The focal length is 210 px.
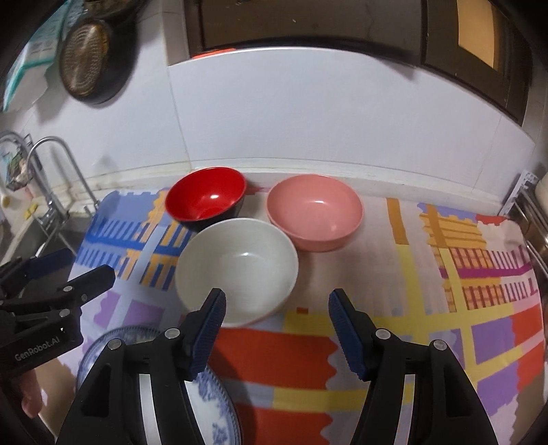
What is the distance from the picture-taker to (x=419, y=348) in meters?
0.062

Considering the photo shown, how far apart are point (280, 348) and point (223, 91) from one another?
344mm

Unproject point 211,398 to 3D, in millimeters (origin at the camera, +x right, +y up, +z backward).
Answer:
(-60, -148, -143)

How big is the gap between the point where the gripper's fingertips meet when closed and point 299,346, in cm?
10.9

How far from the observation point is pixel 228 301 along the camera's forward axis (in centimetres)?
23.7

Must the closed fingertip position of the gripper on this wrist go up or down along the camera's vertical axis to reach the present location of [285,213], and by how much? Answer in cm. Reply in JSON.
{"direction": "up", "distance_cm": 6.8}

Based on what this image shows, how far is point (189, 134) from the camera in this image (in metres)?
0.308

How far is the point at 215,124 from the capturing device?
294mm

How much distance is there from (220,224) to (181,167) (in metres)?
0.202

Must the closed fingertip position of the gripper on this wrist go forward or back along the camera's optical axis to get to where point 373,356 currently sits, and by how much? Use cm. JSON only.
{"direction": "back", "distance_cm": 6.5}

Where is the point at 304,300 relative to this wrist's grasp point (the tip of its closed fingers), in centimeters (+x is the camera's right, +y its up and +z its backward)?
(3.0, -3.9, -10.7)

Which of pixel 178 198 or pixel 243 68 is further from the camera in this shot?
pixel 178 198

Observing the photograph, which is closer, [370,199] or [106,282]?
[106,282]

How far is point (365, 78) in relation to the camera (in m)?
0.212

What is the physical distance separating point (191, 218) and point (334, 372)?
28.4 cm

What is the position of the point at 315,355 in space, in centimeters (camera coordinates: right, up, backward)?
(4.0, -12.5, -19.2)

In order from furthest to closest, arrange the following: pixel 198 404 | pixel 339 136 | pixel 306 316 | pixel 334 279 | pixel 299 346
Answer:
1. pixel 339 136
2. pixel 334 279
3. pixel 306 316
4. pixel 299 346
5. pixel 198 404

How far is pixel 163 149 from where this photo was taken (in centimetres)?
33.0

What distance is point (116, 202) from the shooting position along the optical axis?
1.206 feet

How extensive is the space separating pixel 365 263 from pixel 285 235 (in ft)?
0.399

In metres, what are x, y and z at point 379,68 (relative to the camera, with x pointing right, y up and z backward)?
(0.139, 0.228, -0.195)

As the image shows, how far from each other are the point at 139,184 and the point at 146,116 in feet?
0.516

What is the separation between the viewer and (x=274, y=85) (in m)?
0.241

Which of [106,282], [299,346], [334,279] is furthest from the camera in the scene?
[334,279]

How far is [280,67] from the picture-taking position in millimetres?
219

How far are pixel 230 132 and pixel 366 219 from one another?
0.257 meters

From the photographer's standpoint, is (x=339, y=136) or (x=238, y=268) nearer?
(x=238, y=268)
